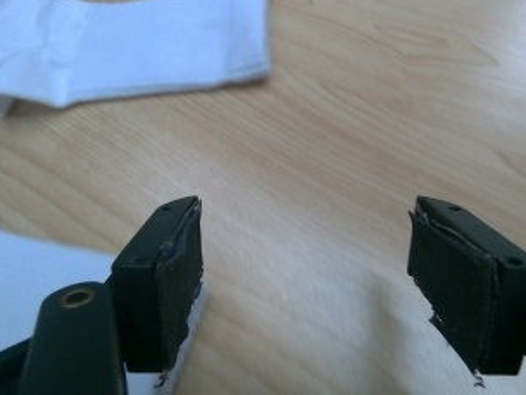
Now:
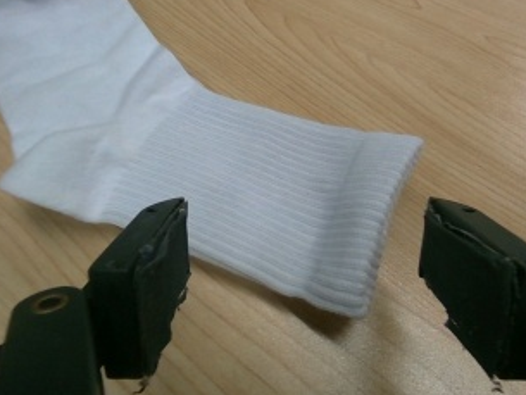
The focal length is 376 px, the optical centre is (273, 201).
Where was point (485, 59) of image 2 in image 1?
[374, 49]
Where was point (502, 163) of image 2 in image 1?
[391, 154]
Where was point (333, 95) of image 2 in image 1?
[225, 106]
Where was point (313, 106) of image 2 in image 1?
[205, 119]
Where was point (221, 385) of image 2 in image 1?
out of view
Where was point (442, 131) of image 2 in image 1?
[332, 130]
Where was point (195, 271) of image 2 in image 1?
hidden
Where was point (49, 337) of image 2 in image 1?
on the gripper
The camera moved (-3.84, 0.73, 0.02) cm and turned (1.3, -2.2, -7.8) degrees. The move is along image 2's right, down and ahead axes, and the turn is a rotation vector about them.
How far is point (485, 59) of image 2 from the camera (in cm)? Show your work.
In image 1: (374, 49)
Lens distortion: small
Corrected for the turn = (374, 49) rotated by (-1.3, 2.2, 7.8) degrees = (408, 73)
Disparity in x = 408 − 485 = -77 px
Pixels from centre = 408 − 273 = 135 px
Depth = (focal length × move right − pixels from centre × move ahead) ÷ disparity = (376 × (-3.84) − 135 × 0.02) ÷ (-77) = (-1443.84 − 2.7) ÷ (-77) = -1446.54 ÷ (-77) = 18.8 cm
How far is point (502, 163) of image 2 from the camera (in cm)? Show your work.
In image 1: (391, 154)
Lens distortion: small
Corrected for the turn = (391, 154) rotated by (-1.3, 2.2, 7.8) degrees = (412, 180)
Disparity in x = 412 − 502 = -90 px
Pixels from centre = 412 − 273 = 139 px
Depth = (focal length × move right − pixels from centre × move ahead) ÷ disparity = (376 × (-3.84) − 139 × 0.02) ÷ (-90) = (-1443.84 − 2.78) ÷ (-90) = -1446.62 ÷ (-90) = 16.1 cm
